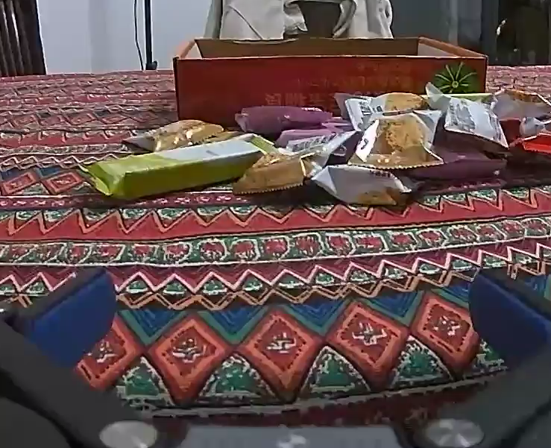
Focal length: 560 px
Looking through the camera, the surface at (8, 143) is about 48.7 centimeters away.
Looking through the camera, the surface at (455, 18) is about 253.5 centimeters away.
Looking through the camera, the chair seen at (320, 18) is about 148.8 centimeters away.
Looking through the camera, the snacks seen at (373, 143) is about 38.1 centimeters away.
Looking through the camera, the surface at (463, 352) is about 21.1 centimeters away.
Looking through the camera, the long green packet seen at (179, 169) is about 37.5 centimeters away.
Given the surface at (341, 370) and the surface at (414, 197), the farther one from the lens is the surface at (414, 197).
The distance between the lens and the surface at (367, 343) is 22.0 centimeters.
